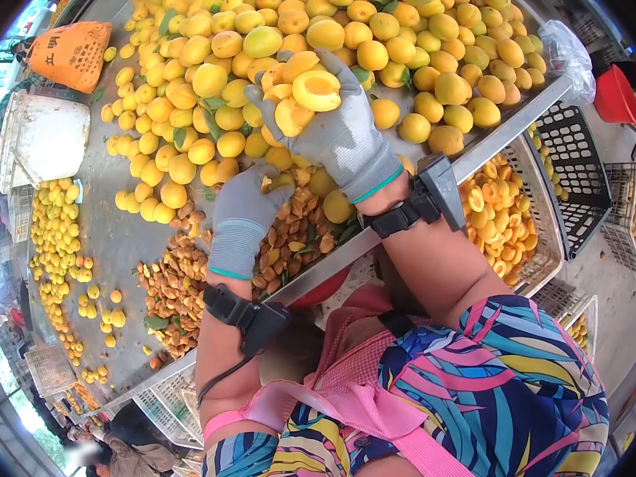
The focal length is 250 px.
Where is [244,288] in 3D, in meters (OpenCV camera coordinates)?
(-0.083, 0.057, 0.265)

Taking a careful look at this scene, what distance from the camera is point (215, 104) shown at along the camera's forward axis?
11.53 inches

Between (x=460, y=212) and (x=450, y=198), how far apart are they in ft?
0.058

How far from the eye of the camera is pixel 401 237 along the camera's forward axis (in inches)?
9.04

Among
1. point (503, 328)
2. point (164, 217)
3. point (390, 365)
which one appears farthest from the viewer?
point (164, 217)

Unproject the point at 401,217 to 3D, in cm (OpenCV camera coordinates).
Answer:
(7.8, -2.0, 21.9)

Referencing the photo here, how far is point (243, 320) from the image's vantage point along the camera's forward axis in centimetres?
25.3

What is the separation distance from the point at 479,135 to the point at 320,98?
0.899ft

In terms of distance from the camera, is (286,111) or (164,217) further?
(164,217)

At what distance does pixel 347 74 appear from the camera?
0.193 m

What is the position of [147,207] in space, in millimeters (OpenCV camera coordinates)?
(-317, -61, 375)

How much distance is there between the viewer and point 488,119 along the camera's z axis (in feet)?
0.851

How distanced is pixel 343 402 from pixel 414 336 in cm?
11.1

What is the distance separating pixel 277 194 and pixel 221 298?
0.143m

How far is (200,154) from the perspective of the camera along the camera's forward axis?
1.120 feet

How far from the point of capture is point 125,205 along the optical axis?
1.269 ft

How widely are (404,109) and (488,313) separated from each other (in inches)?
12.53

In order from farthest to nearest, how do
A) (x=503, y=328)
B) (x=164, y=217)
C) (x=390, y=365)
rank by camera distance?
1. (x=164, y=217)
2. (x=390, y=365)
3. (x=503, y=328)

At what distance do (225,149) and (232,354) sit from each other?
0.289 metres

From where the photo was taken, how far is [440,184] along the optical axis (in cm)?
18.6

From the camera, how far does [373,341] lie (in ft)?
1.102

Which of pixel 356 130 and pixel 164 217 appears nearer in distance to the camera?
pixel 356 130
